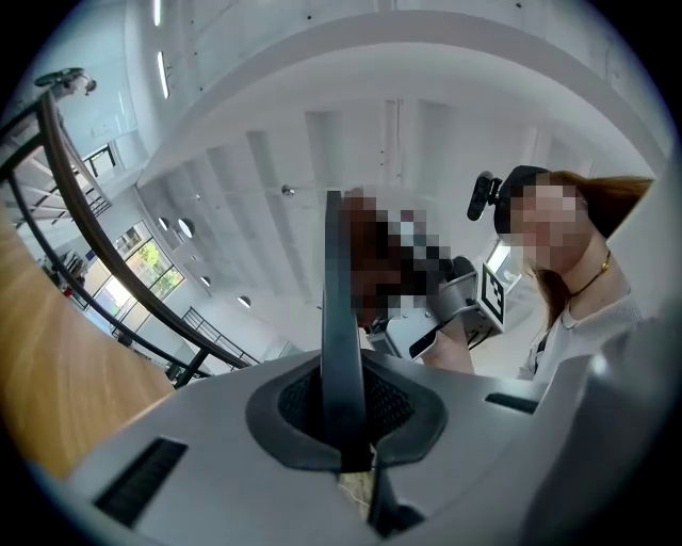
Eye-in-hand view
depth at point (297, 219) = 12.1 feet.
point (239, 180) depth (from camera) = 11.5 feet.
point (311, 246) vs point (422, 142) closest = Point (422, 142).
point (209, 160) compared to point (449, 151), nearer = Point (449, 151).
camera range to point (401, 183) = 7.3 feet.
